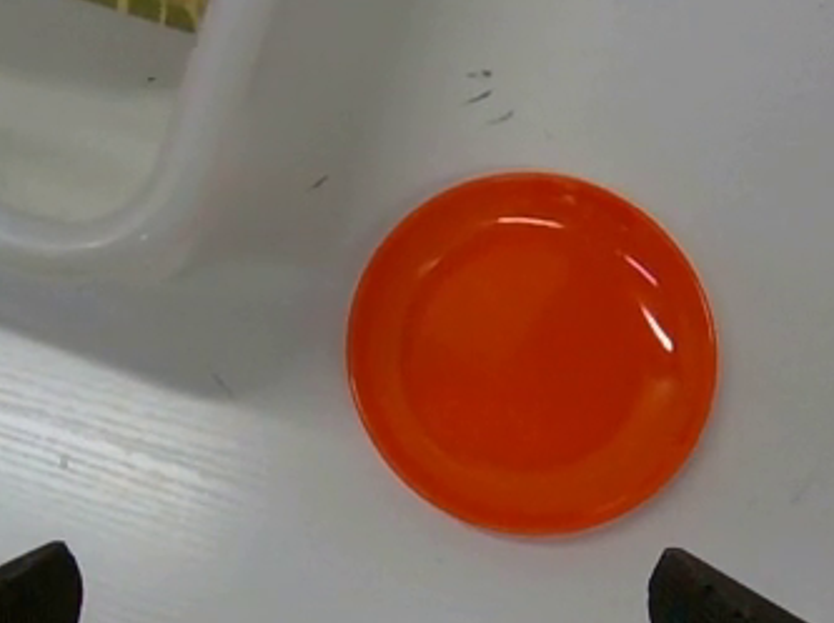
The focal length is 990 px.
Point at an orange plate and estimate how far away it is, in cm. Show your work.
Position in the image: (532, 349)
Opposite edges: (349, 354), (715, 354)
Apparent size = 715 - 349 = 366 px
Actual size: about 15.0 cm
Depth = focal length * actual size / apparent size = 990 * 15.0 / 366 = 40.6 cm
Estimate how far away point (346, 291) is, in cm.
41.6
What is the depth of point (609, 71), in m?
0.435
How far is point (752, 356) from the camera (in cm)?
41.6
